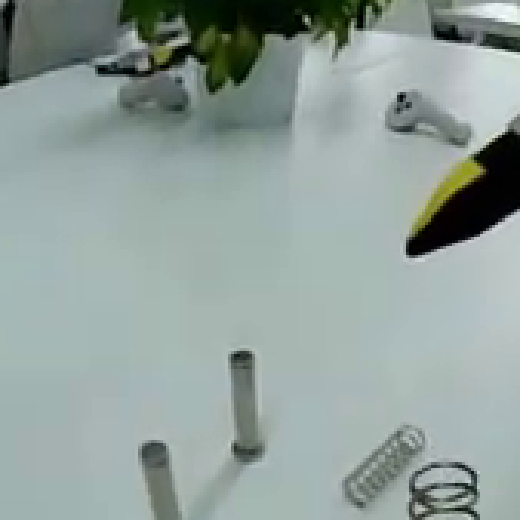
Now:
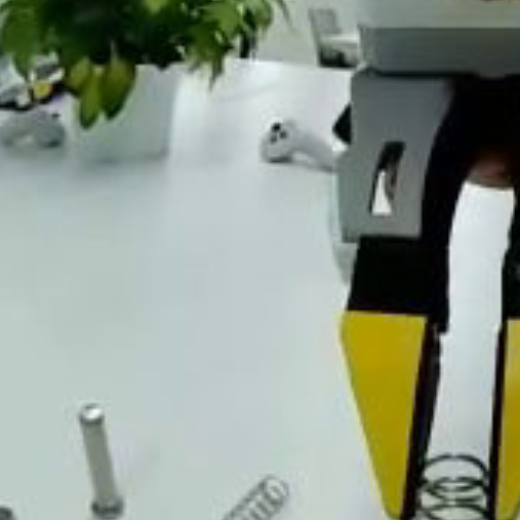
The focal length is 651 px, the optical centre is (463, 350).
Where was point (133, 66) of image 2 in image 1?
[260, 34]
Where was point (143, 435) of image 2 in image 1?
[281, 383]
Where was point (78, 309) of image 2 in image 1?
[213, 264]
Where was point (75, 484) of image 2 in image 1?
[215, 426]
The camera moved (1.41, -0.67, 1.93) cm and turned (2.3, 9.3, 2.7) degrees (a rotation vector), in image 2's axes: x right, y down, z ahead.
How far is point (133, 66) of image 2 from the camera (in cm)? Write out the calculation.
Same point in image 1: (260, 34)
Lens distortion: too large to triangulate
Depth by eye ≈ 64.7 cm
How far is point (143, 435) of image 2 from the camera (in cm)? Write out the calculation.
Same point in image 1: (281, 383)
Lens distortion: too large to triangulate
Depth by eye ≈ 32.2 cm
